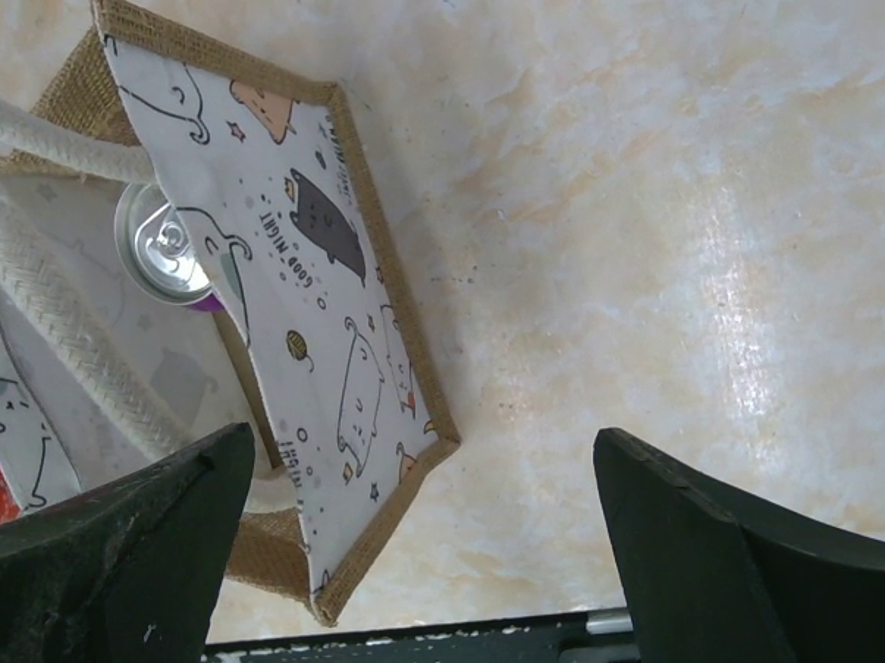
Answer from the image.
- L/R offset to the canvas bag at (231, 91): 8.0 cm left
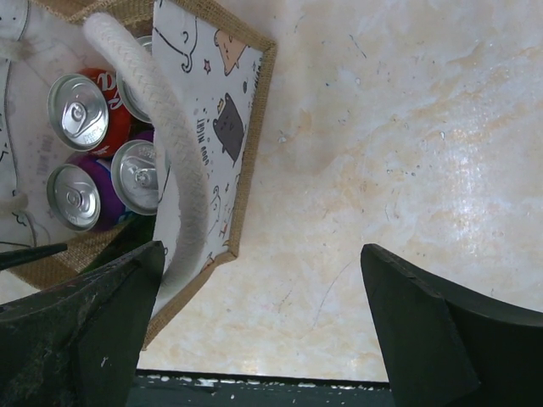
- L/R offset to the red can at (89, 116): 12.5 cm left
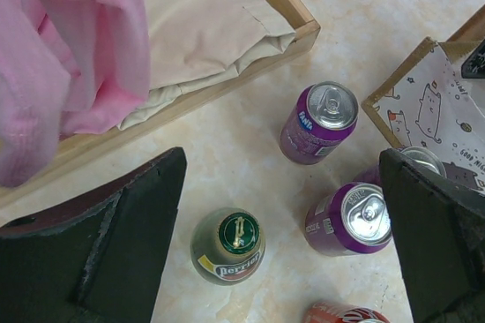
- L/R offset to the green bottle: 3.2 cm left
